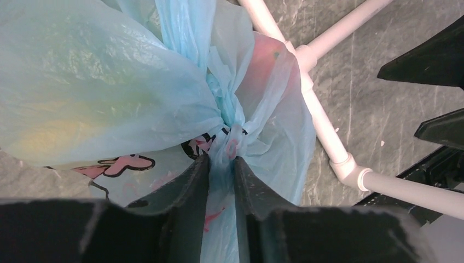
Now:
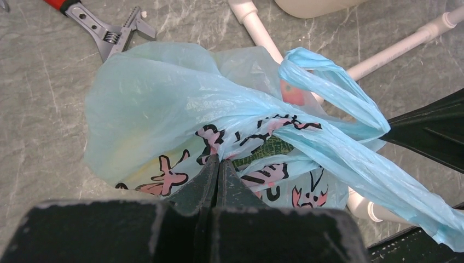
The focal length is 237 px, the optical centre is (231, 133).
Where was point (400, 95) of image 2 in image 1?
[395, 43]
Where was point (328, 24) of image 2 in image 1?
out of view
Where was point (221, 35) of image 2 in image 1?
out of view
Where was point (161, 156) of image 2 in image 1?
hidden
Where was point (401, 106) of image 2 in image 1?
[394, 56]
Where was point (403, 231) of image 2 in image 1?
hidden
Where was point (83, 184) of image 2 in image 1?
hidden
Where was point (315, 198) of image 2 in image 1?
hidden
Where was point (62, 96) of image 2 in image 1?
out of view
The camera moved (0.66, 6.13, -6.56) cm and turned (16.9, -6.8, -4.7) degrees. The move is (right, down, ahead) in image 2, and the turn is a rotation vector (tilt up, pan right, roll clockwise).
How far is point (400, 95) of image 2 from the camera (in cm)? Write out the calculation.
Match in image 1: (395, 43)
Lens distortion: small
Corrected for the turn = (395, 43) rotated by (-16.9, 6.8, 4.7) degrees = (433, 127)
Parallax in x = 433 - 400 = 33 px
Pixels from centre = 433 - 231 = 202 px
Depth = (focal length × move right - pixels from centre × move ahead) / parallax = (237 × 0.66 - 202 × (-6.56)) / 33 = (156.42 - (-1325.12)) / 33 = 1481.54 / 33 = 44.9 cm
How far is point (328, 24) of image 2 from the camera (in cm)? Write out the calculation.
Match in image 1: out of view, so can't triangulate
Depth by eye ≈ 43.5 cm
